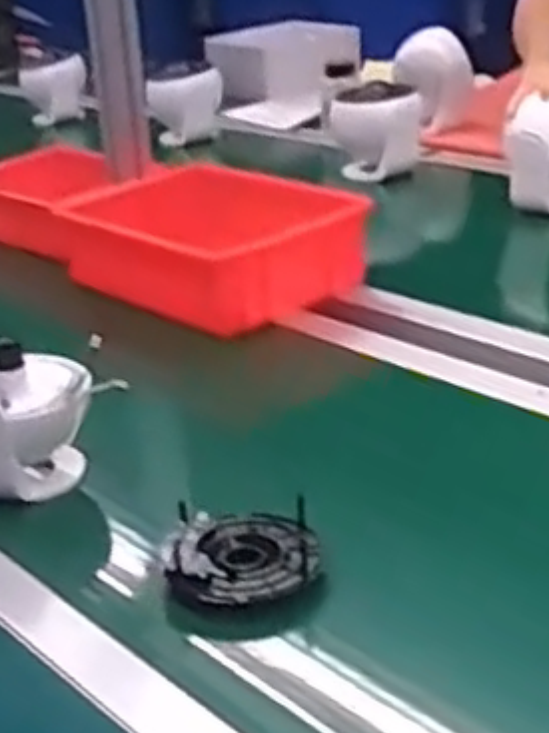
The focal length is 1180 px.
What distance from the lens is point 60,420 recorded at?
813 millimetres

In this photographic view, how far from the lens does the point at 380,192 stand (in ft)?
5.106

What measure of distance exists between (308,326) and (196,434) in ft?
1.288

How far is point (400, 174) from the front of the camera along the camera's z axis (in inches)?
60.51

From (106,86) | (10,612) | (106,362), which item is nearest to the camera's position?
(10,612)

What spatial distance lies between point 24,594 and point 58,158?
0.746 m

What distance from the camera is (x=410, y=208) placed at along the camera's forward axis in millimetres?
1581

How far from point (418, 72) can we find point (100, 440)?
25.59 inches

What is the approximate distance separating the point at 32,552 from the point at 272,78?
126.1 cm

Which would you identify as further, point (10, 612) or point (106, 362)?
point (106, 362)

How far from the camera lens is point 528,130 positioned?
4.294 ft

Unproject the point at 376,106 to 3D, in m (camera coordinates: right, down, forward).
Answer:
(0.120, -0.313, 1.505)

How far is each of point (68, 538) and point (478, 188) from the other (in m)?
0.990

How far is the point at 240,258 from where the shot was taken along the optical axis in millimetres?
1102

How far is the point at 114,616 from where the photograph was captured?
35.27 inches

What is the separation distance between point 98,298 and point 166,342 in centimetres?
10.1

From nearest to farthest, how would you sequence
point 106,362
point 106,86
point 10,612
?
point 10,612 < point 106,86 < point 106,362

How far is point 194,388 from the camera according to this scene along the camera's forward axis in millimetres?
1474

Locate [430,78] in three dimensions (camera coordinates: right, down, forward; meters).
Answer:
(0.202, -0.377, 1.650)

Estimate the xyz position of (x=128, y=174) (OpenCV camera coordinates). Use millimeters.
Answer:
(-161, -208, 1309)

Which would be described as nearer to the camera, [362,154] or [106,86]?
[106,86]

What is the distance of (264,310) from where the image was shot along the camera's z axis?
1.128m
